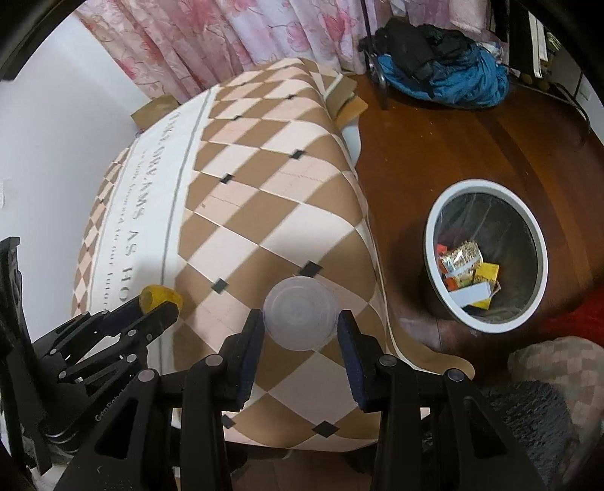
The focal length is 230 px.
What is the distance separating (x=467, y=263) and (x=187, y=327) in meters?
0.478

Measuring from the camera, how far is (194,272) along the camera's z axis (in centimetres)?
20.7

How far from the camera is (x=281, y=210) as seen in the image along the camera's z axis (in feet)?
0.643

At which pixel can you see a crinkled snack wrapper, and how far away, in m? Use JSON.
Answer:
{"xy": [462, 257], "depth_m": 0.372}

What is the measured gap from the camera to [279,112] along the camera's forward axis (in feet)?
0.815

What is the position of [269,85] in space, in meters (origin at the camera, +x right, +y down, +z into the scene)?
(-0.047, -0.262, 0.285)

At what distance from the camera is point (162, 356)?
0.623 feet

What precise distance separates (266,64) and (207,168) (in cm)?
27.1

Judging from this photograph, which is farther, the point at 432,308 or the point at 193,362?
the point at 432,308

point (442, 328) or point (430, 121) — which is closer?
point (442, 328)

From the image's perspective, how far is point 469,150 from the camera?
0.586 metres

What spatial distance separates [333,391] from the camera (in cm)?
13.7

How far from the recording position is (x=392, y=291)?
0.547 meters

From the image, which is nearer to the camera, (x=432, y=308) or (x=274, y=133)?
(x=274, y=133)

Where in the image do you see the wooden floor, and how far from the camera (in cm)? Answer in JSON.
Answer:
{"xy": [453, 150], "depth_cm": 60.7}

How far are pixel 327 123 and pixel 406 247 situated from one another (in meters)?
0.440

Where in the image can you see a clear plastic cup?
(301, 312)

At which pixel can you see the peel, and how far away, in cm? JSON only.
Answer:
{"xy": [158, 297], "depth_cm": 15.7}

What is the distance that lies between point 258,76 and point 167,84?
0.642 m

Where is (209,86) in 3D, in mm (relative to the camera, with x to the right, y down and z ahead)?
(-380, -709, 723)

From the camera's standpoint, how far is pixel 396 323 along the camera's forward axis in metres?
0.235

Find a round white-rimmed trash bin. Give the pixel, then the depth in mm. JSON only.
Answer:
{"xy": [487, 196], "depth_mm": 298}
